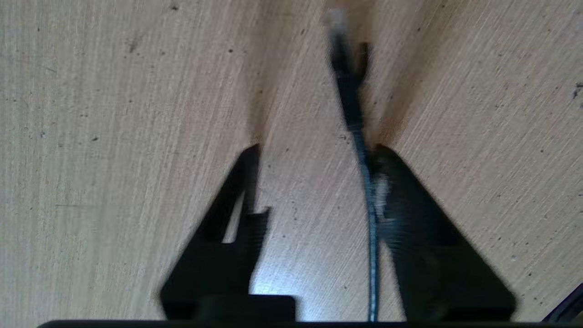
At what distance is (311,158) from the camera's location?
12.5cm

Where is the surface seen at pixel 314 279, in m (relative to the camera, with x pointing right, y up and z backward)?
(0.012, -0.059, -0.154)

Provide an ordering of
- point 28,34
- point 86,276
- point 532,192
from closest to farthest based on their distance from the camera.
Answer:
point 28,34
point 532,192
point 86,276

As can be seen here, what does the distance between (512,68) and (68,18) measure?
162 mm

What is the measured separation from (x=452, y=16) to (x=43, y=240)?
210mm

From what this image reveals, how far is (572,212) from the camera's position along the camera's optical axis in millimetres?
133

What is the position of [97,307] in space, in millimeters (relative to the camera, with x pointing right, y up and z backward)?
(-112, -81, -167)

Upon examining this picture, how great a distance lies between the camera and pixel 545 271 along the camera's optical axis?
148 millimetres

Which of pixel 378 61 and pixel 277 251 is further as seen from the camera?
pixel 277 251

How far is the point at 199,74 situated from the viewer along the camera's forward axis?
0.111 m

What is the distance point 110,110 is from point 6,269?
0.122 m

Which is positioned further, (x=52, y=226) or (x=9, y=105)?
(x=52, y=226)

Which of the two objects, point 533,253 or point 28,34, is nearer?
point 28,34

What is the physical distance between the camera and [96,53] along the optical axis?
0.358 ft

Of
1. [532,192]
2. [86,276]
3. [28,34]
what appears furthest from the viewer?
[86,276]

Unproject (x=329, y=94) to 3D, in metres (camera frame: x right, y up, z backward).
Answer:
(0.015, 0.028, -0.113)

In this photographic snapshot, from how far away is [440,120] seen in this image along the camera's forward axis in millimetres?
117

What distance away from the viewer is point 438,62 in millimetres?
107

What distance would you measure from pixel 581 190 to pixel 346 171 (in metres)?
0.105

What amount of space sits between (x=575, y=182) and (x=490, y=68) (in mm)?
70

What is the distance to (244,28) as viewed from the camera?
104mm

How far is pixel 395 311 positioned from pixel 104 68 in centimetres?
18.1

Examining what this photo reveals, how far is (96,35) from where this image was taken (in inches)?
4.19
